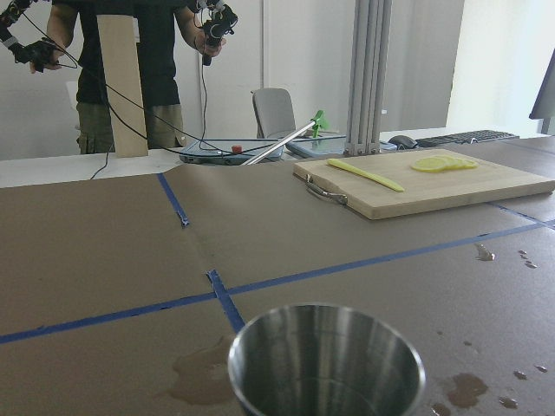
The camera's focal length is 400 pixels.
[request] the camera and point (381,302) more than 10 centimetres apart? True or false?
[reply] true
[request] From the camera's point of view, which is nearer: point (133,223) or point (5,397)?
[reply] point (5,397)
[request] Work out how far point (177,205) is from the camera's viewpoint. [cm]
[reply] 54.2
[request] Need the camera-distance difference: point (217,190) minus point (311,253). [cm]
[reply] 19.5
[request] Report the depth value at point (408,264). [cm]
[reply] 39.2
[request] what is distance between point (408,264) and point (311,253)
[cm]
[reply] 9.4
